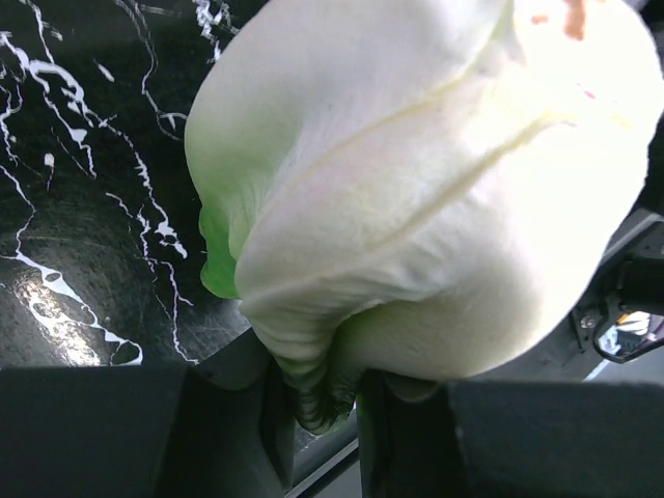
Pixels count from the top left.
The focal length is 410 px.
The point at (385,303) lies at roughly 3 inches from the camera.
The distance between the lens and the point at (420,169) is 2 inches.
From the viewpoint of this photo, the point at (447,363) is 3 inches away.
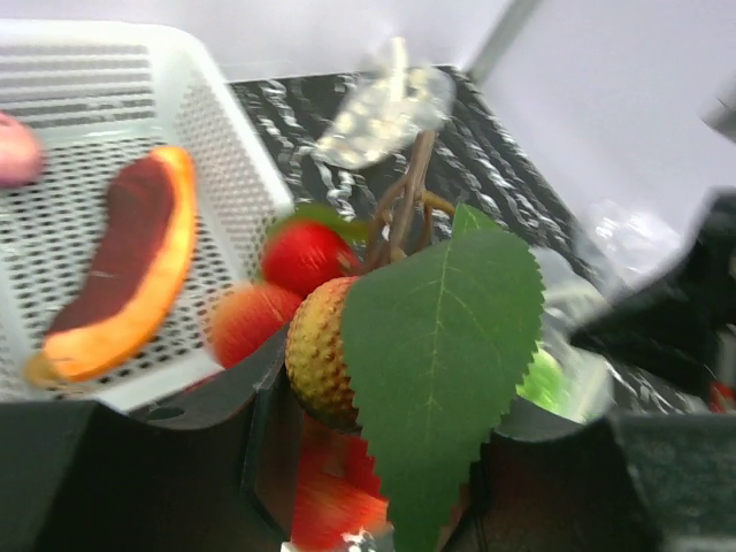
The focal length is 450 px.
The point at (144,399) lies at roughly 14 inches from the camera.
The distance between the lens and the point at (136,81) is 18 inches.
From the viewpoint of this photo, the point at (332,154) is 23 inches away.
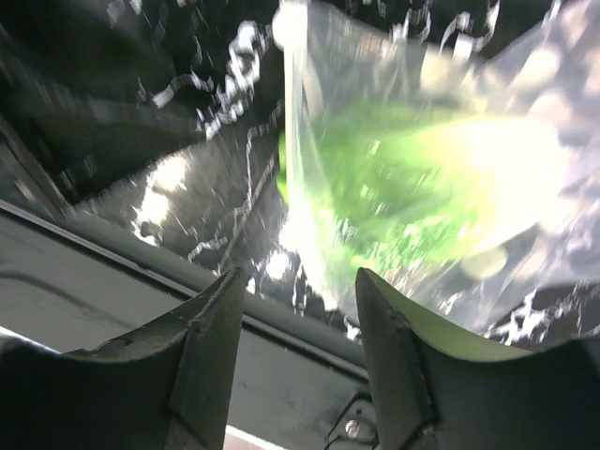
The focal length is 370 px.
The point at (435,435) lies at roughly 3 inches from the camera.
The distance between the lens and the point at (24,207) is 13 inches.
From the viewpoint of this photo, the point at (455,36) is 10 inches away.
